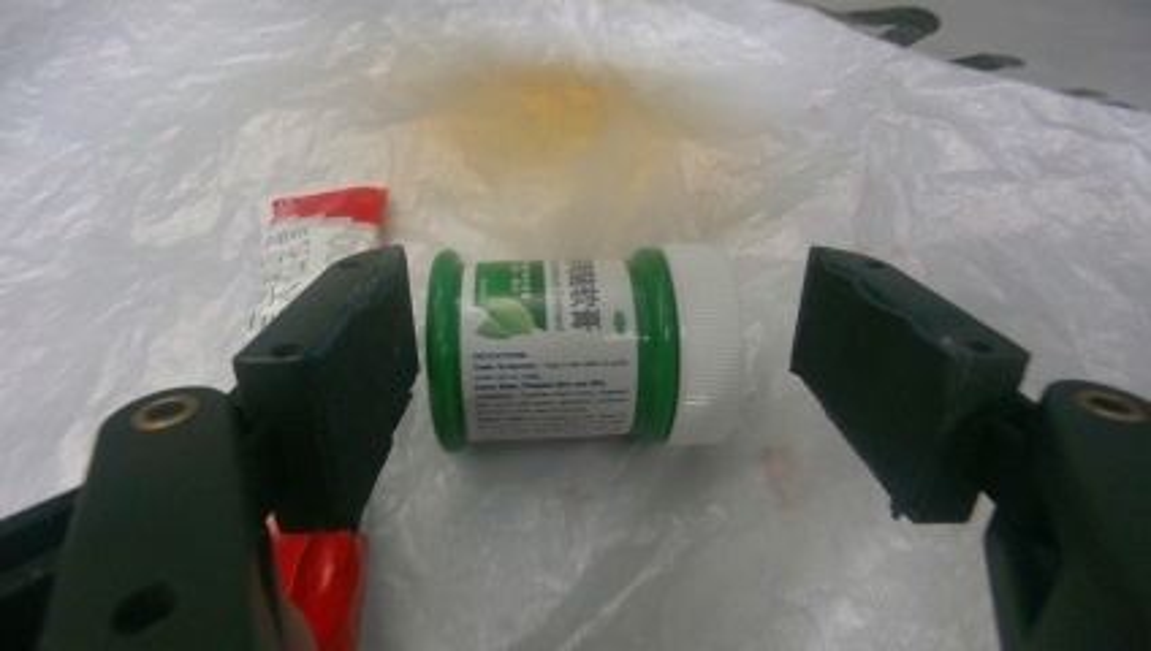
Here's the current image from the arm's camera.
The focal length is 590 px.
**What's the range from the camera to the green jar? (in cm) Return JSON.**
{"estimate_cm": 10.4}

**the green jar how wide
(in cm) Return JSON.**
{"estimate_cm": 3.3}

